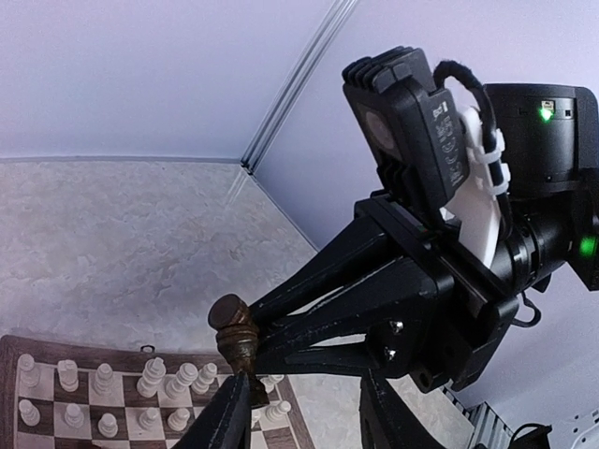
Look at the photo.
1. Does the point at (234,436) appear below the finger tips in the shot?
yes
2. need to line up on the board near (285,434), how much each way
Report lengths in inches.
left: 0.6 inches / down: 8.4 inches
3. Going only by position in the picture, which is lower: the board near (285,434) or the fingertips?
the board near (285,434)
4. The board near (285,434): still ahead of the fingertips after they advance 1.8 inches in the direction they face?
yes
